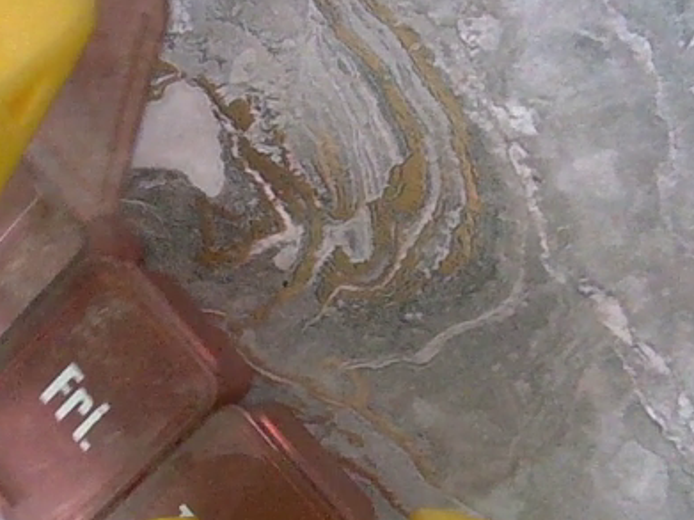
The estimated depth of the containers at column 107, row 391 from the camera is ninety-five millimetres.
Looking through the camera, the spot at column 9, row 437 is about ninety-four millimetres away.
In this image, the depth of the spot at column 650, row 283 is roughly one hundred six millimetres.
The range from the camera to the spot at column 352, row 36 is one hundred seventeen millimetres.
